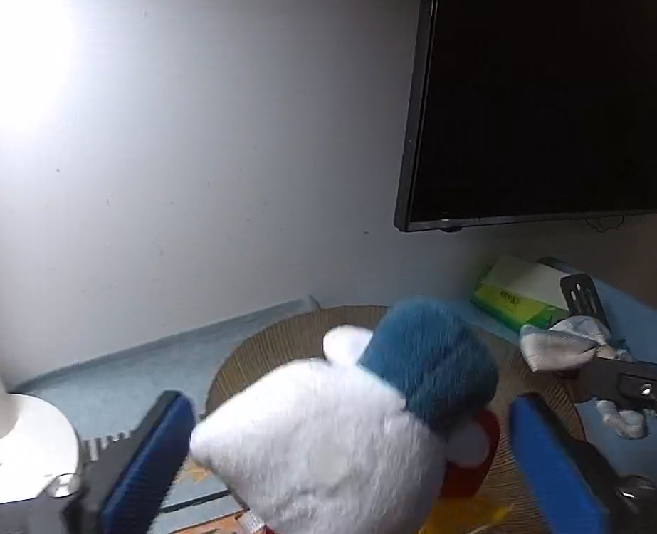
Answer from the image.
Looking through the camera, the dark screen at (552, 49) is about 36 cm away.
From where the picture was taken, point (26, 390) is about 33 cm away.
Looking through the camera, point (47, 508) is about 6 cm away.
